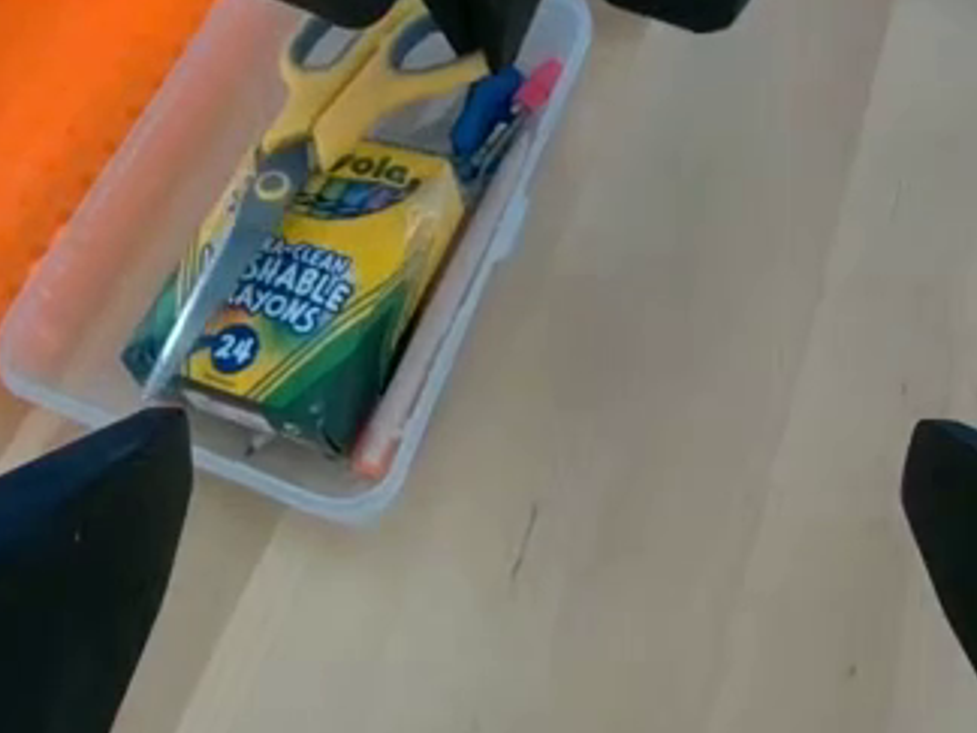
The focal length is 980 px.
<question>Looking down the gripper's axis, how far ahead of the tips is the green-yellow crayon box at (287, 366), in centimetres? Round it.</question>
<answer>17 cm along the approach axis.</answer>
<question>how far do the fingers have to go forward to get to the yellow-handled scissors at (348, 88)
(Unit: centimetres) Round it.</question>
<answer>Something like 23 cm.</answer>
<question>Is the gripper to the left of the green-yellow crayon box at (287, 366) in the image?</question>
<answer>Nope.</answer>
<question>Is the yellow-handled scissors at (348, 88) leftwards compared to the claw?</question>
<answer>Yep.</answer>
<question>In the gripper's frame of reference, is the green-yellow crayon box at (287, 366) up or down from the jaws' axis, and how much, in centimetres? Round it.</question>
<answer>It's 7 cm down in the gripper's frame.</answer>
